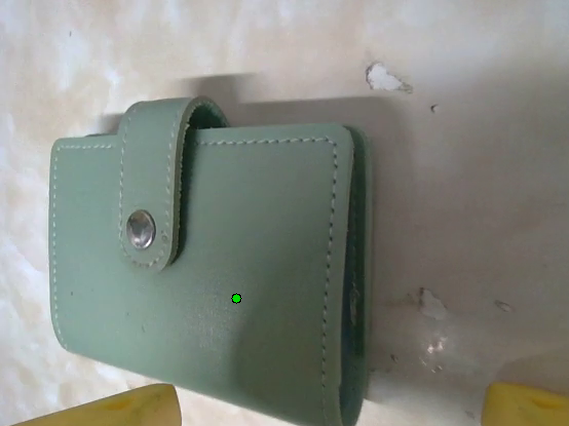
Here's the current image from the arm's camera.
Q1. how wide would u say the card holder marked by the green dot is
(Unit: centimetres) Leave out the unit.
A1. 7.1

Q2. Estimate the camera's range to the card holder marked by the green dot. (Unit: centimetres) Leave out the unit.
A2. 9.8

